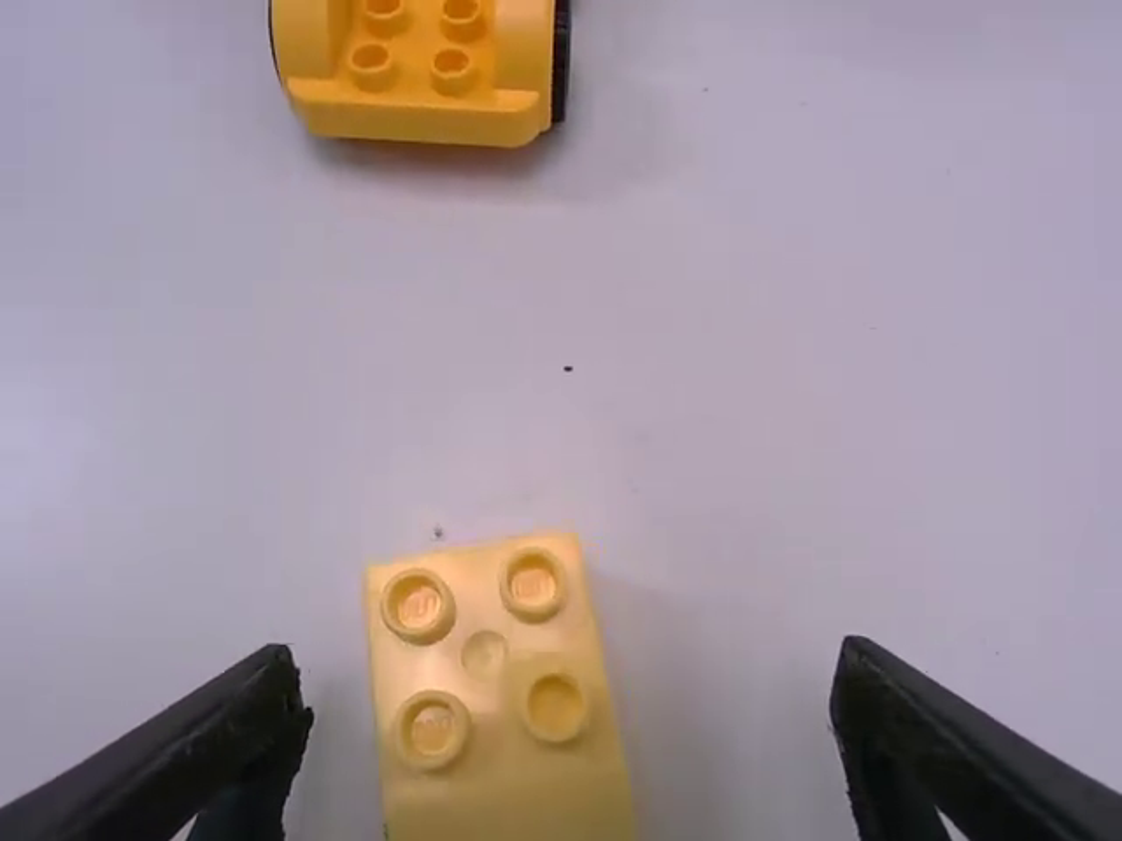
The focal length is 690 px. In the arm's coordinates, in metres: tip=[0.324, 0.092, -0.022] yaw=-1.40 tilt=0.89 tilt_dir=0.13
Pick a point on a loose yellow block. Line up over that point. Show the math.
Loose yellow block: pixel (491, 734)
Where the gripper would land: (568, 680)
Error right in the picture ≈ -0.009 m
Error up in the picture ≈ -0.008 m
Picture right, in the arm's axes = (cos(yaw), sin(yaw)) = (cos(-1.40), sin(-1.40)) = (0.170, -0.985)
Picture up, in the arm's axes = (-sin(yaw), cos(yaw)) = (0.985, 0.170)
Move = error right · picture right + error up · picture up = -0.009 · (0.170, -0.985) + (-0.008) · (0.985, 0.170) = (-0.009, 0.008) m
Target = tip + move = (0.324, 0.092) + (-0.009, 0.008) = (0.315, 0.100) m
Length of the move = √((-0.009)² + 0.008²) = 0.012 m
Lined up already (within 0.02 m)? 0.012 < 0.02, so yes
